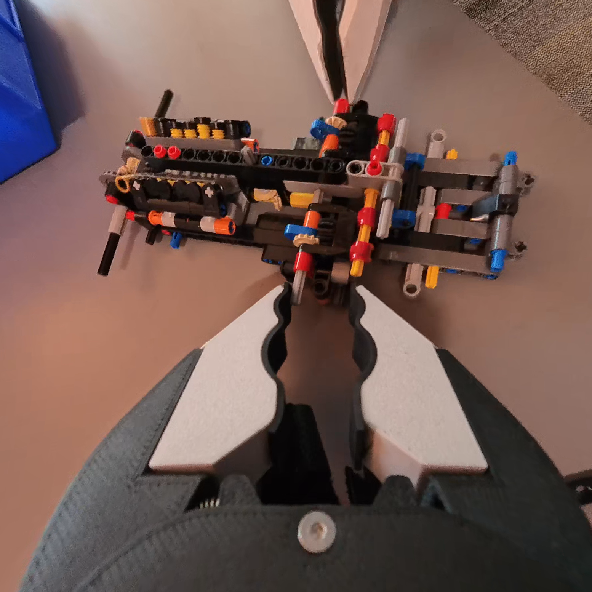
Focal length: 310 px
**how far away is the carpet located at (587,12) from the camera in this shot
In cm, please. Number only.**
94.3

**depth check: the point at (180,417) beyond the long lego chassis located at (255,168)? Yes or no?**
No

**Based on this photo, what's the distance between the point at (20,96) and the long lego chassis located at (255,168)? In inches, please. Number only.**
5.8

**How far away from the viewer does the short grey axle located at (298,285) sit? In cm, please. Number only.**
13.8

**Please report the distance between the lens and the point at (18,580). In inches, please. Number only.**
6.3

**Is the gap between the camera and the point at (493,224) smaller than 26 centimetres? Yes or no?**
Yes

